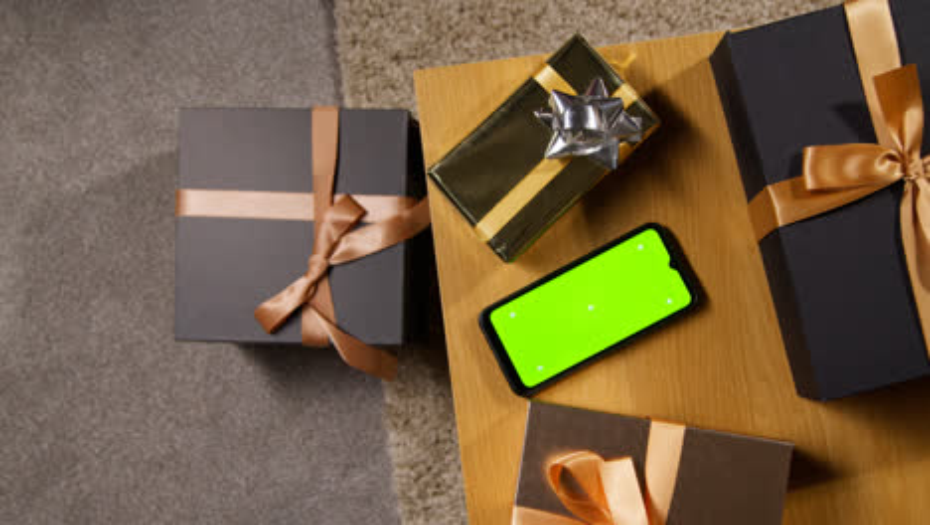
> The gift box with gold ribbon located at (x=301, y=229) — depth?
Around 71.5 cm
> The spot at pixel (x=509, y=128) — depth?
Around 57.5 cm
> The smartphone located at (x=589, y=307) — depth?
Around 60.5 cm
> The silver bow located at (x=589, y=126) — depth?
Around 53.8 cm
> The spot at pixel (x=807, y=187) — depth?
Around 50.1 cm
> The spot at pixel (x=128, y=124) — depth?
Around 95.9 cm
